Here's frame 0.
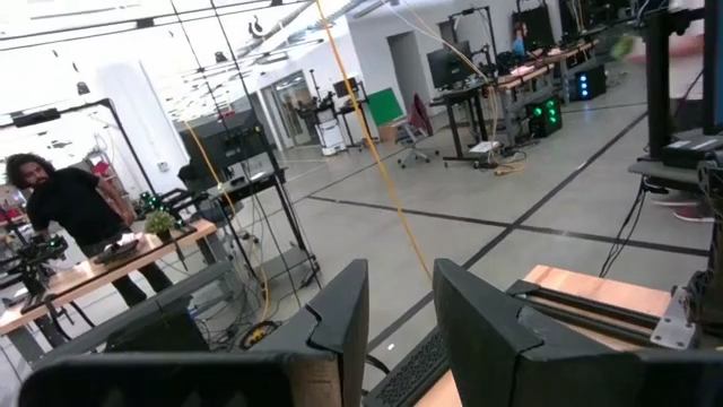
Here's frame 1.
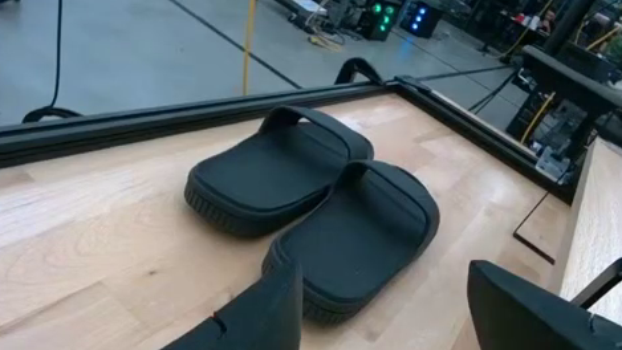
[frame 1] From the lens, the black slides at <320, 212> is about 0.35 metres away.
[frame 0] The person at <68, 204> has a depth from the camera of 2.84 metres.
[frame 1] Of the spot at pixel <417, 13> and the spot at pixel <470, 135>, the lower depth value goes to the spot at pixel <470, 135>.
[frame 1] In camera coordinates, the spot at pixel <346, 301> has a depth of 0.29 metres.
